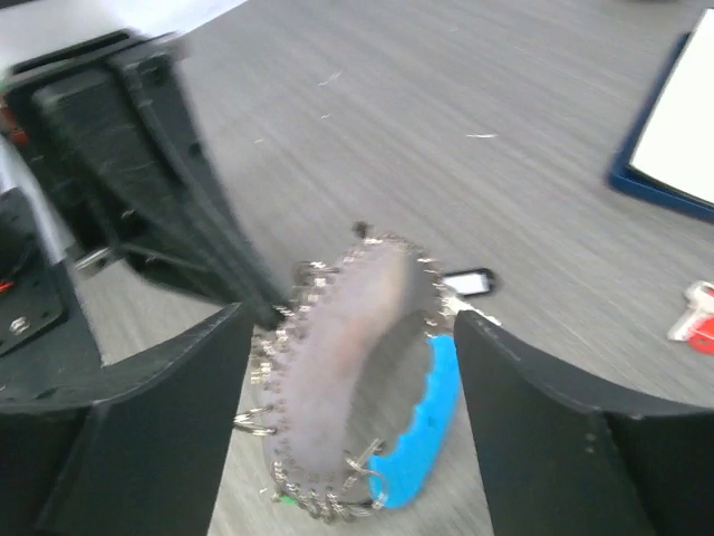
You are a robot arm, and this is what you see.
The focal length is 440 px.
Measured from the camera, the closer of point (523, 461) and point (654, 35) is point (523, 461).
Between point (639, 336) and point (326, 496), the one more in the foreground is point (326, 496).
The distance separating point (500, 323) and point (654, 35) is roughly 0.36 meters.
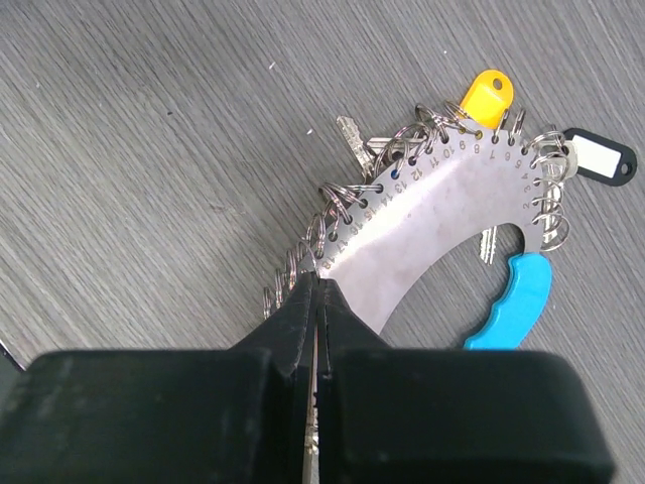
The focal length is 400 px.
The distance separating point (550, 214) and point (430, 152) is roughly 0.08 meters.
